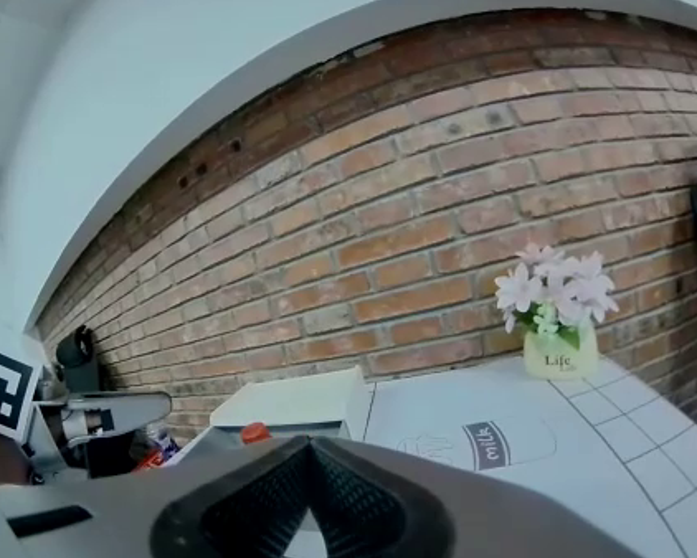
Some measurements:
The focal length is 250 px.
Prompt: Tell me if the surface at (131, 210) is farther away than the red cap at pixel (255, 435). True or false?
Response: True.

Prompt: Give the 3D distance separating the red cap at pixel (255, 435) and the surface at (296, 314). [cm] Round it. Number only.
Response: 34

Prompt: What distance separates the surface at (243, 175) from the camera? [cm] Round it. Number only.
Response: 55

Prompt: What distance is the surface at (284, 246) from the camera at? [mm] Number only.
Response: 540

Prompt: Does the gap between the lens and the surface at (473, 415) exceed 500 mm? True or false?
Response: False.

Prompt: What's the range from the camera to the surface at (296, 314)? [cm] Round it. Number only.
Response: 55

